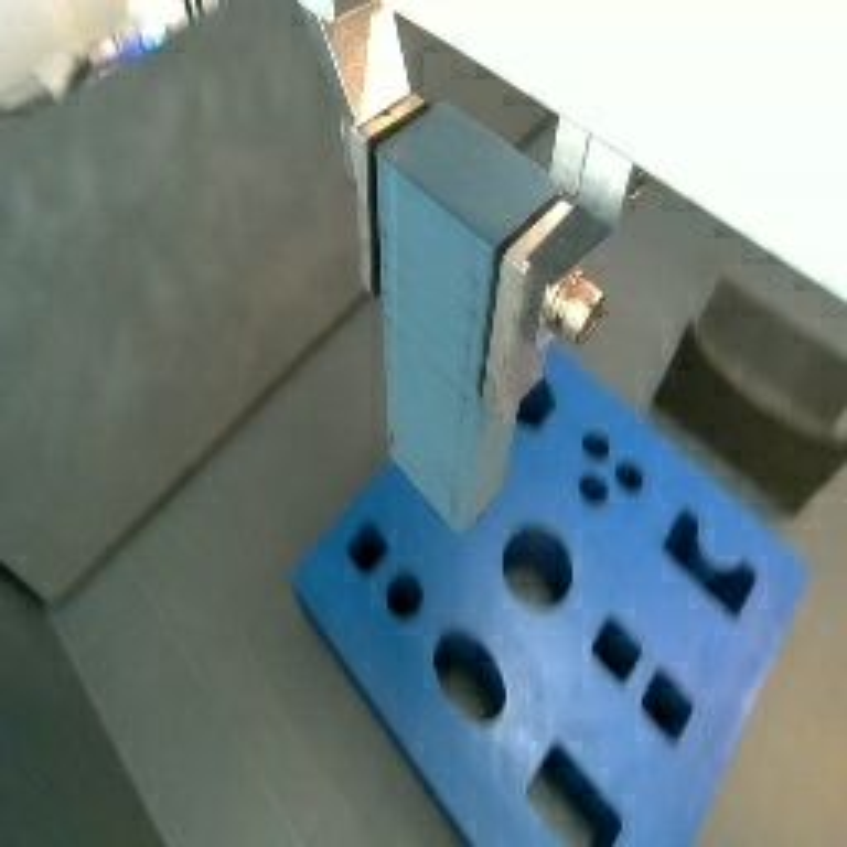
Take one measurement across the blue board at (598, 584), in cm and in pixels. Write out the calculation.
Physical size ≈ 22.9 cm
Opposite edges: (426, 780), (699, 470)
Size in the image = √((699 − 426)² + (780 − 470)²) = 413 px
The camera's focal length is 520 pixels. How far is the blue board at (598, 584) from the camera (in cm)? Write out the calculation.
Depth = focal length × physical size ÷ size in the image = 520 × 22.9 ÷ 413 = 28.8 cm
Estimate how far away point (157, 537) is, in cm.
37.8
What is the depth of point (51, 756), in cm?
27.0
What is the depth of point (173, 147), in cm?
37.9
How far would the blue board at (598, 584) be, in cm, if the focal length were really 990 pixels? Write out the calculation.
Depth = focal length × physical size ÷ size in the image = 990 × 22.9 ÷ 413 = 54.9 cm
